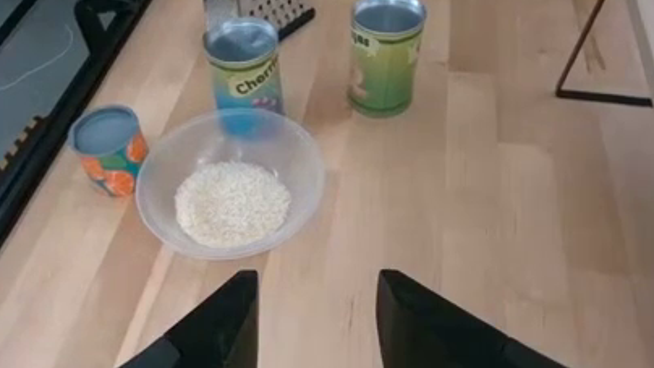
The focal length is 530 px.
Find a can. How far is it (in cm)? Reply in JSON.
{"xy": [389, 13], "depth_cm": 48.2}
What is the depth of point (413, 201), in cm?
46.2
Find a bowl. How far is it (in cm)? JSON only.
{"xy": [246, 135], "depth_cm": 48.5}
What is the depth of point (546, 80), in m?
0.540
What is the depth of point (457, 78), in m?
0.553
